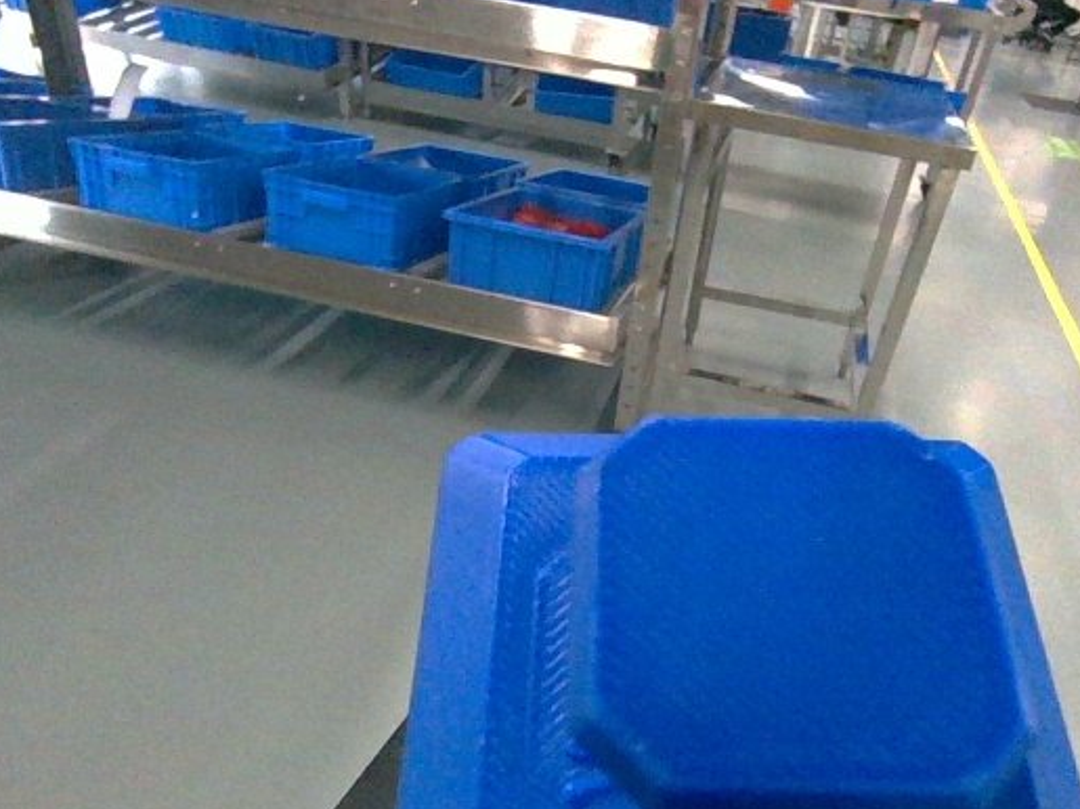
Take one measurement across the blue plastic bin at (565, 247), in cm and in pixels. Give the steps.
Physical size ≈ 38.6 cm
Opposite edges: (451, 225), (630, 261)
Size in pixels = sqrt((630 - 451)^2 + (261 - 225)^2) = 183 px
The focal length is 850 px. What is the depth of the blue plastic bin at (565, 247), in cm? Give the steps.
Depth = focal length * physical size / size in pixels = 850 * 38.6 / 183 = 179.3 cm
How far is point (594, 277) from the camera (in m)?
1.73
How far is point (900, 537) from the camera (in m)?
0.06
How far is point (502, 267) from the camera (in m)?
1.76
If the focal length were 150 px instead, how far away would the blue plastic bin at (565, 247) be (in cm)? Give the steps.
Depth = focal length * physical size / size in pixels = 150 * 38.6 / 183 = 31.6 cm
